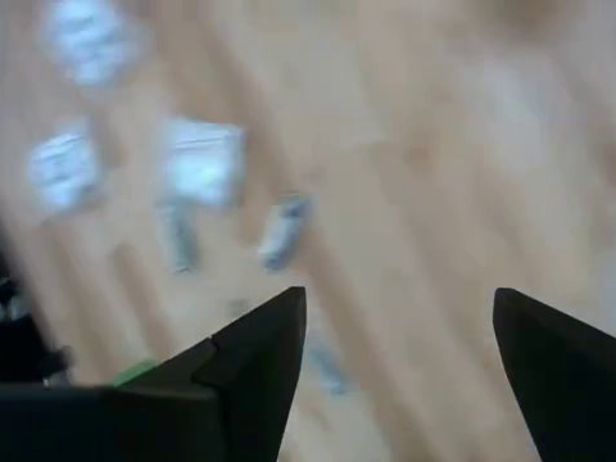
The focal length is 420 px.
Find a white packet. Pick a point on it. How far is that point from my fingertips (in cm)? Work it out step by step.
Where the fingertips would meet: pixel (403, 304), depth ≈ 10.9 cm
White packet: pixel (66, 171), depth ≈ 44.1 cm
Ahead = object depth − fingertip depth = 44.1 − 10.9 = 33.2 cm
Right of the fingertips ≈ -32.7 cm
Down from the fingertips ≈ -8.4 cm
Total distance = √(ahead² + right² + down²) = √(33.2² + (-32.7)² + (-8.4)²) = 47.4 cm
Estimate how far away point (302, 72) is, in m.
0.37
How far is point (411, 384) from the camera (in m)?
0.37
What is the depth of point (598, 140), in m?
0.30
